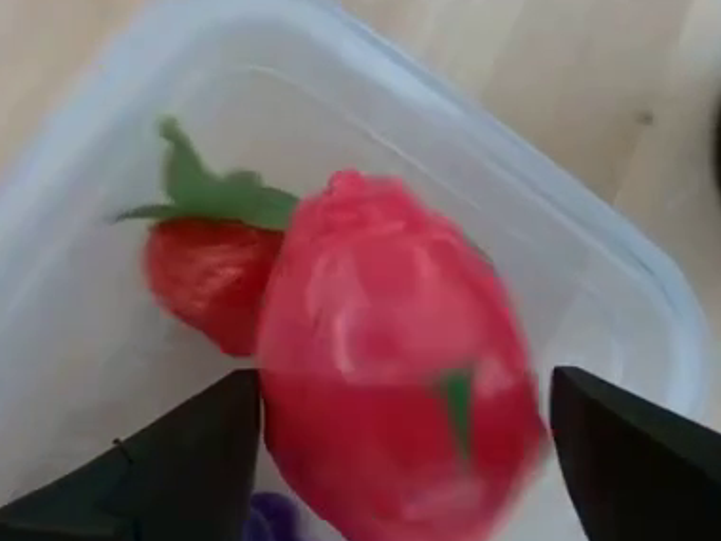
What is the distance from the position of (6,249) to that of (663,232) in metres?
0.176

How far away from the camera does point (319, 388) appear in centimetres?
8.8

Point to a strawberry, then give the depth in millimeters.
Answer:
[205,270], 117 millimeters

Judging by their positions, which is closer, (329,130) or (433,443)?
(433,443)

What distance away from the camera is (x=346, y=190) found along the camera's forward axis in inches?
3.83

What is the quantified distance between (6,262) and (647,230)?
0.560 ft

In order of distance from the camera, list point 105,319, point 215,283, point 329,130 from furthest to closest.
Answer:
point 329,130, point 105,319, point 215,283

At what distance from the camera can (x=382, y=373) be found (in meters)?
0.086

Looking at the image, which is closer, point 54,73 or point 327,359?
point 327,359

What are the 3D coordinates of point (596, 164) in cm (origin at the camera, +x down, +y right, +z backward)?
(-3.1, 6.8, -18.0)

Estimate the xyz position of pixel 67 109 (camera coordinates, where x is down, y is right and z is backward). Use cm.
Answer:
(-3.8, -6.9, -14.2)

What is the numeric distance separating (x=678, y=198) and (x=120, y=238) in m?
0.159

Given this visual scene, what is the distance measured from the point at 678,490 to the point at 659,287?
0.405 ft

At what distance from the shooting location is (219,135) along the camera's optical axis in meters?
0.151

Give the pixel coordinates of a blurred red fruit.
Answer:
[389, 399]

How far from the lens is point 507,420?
90mm

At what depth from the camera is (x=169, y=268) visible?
0.118 m

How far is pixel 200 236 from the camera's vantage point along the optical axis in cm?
11.8

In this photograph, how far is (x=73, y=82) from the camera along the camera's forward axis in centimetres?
14.3
